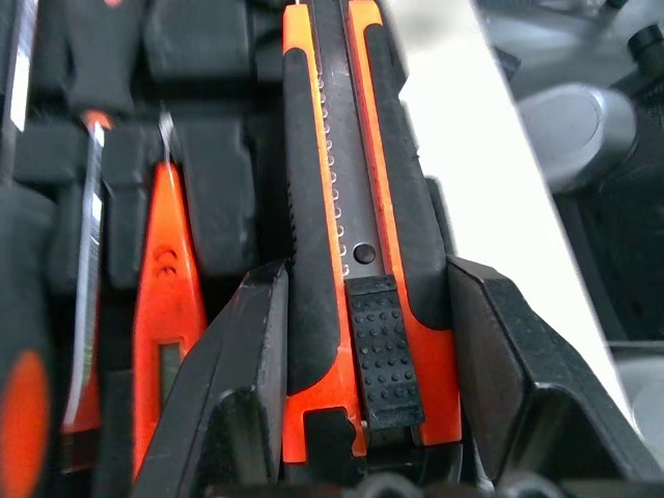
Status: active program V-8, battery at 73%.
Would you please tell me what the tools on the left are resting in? They are resting in a black molded tool tray.
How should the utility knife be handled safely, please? Keep the blade retracted and grip the handle.
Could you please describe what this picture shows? A gripper's two black jaws are closed around an orange and black utility knife above a black tool tray that holds other tools, including a slim orange tester screwdriver.
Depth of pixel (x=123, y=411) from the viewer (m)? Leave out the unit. 0.099
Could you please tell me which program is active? The active program is V-8.
